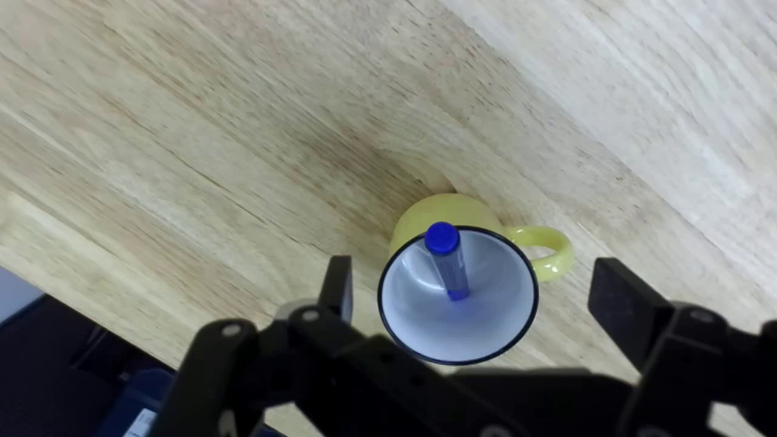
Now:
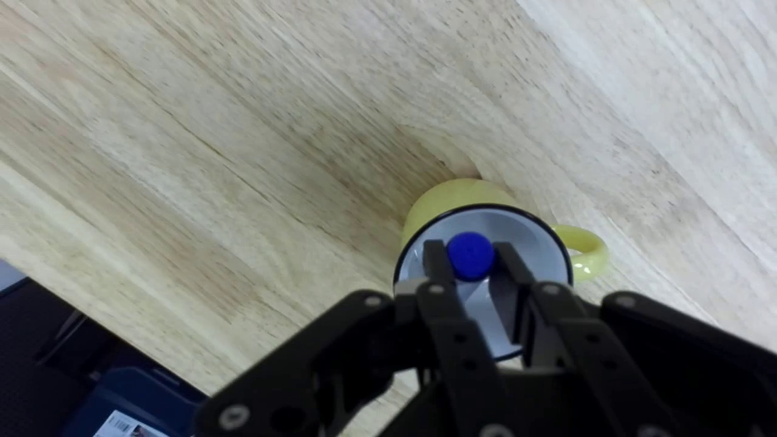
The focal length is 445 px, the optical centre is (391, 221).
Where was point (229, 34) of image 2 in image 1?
[218, 79]
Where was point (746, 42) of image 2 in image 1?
[695, 55]
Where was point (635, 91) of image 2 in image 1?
[593, 107]
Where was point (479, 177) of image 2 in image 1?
[455, 192]
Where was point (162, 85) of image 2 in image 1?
[162, 127]
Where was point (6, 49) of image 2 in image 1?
[25, 104]
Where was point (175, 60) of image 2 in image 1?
[172, 105]
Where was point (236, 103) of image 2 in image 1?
[229, 139]
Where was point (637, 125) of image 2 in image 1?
[598, 137]
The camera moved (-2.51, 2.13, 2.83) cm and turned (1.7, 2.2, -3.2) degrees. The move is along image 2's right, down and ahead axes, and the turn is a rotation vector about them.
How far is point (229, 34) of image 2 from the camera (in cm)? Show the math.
In image 1: (218, 79)
Lens distortion: small
With the camera's turn undone = (218, 79) rotated by (-1.7, -2.2, 3.2) degrees = (208, 81)
Shift in y = 81 - 34 = 47 px
Pixels from centre = 81 - 221 = -140 px
Depth = (focal length * move down - pixels from centre * move ahead) / shift = (445 * 2.13 - (-140) * 2.83) / 47 = (947.85 - (-396.2)) / 47 = 1344.05 / 47 = 28.6 cm
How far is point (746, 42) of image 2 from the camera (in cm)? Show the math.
In image 1: (695, 55)
Lens distortion: small
With the camera's turn undone = (695, 55) rotated by (-1.7, -2.2, 3.2) degrees = (676, 90)
Shift in x = 676 - 746 = -70 px
Pixels from centre = 676 - 391 = 285 px
Depth = (focal length * move right - pixels from centre * move ahead) / shift = (445 * (-2.51) - 285 * 2.83) / (-70) = (-1116.95 - 806.55) / (-70) = -1923.5 / (-70) = 27.5 cm
